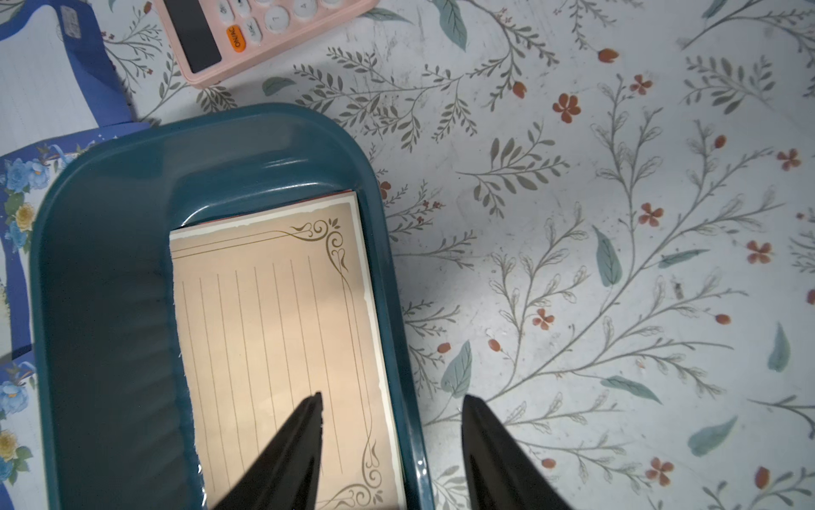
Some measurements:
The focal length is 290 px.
In this photo, is the pink calculator on the left or the right side of the gripper?
Options: right | left
left
Can you tell me whether moving the gripper 0.3 m forward would bring its fingertips beyond the pink calculator?
Options: Yes | No
Yes
Should the gripper be moved down or up in the picture so that it moves away from the pink calculator?
Options: down | up
down
